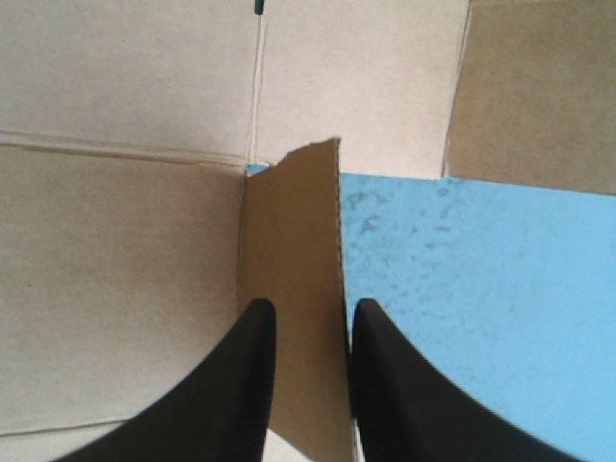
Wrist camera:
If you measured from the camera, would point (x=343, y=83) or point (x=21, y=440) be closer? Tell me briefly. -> Point (x=21, y=440).
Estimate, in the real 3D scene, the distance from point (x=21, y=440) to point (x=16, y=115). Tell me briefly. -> It comes to 11.3 centimeters.
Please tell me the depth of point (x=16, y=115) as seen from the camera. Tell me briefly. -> 15.9 centimeters from the camera.
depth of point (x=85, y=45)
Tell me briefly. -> Approximately 16.7 centimeters.
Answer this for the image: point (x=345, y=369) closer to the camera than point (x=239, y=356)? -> nope
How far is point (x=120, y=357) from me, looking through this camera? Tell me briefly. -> The depth is 18.4 centimeters.
